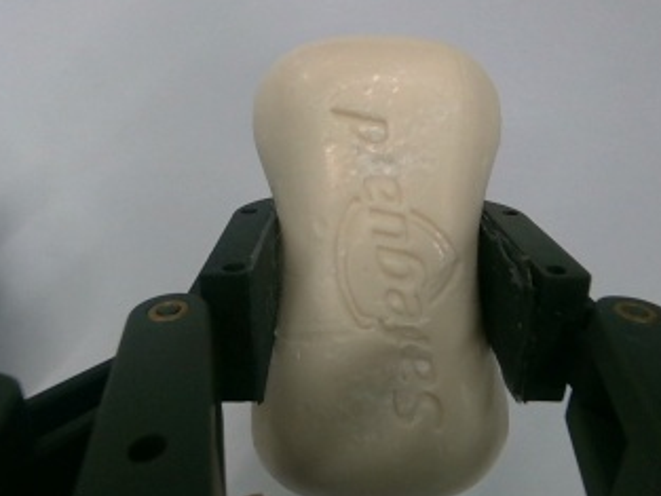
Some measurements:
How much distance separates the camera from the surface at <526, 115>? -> approximately 0.201m
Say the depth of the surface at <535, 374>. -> approximately 0.073m
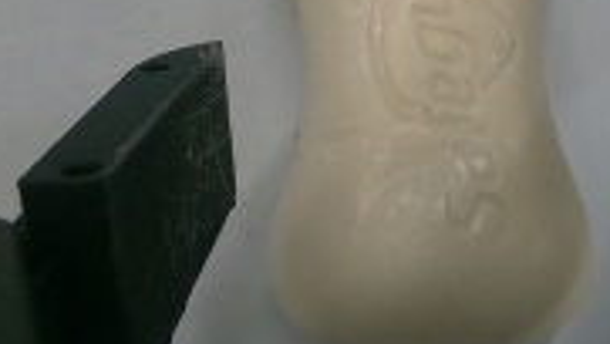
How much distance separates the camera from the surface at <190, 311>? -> approximately 0.138m
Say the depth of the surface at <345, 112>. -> approximately 0.112m
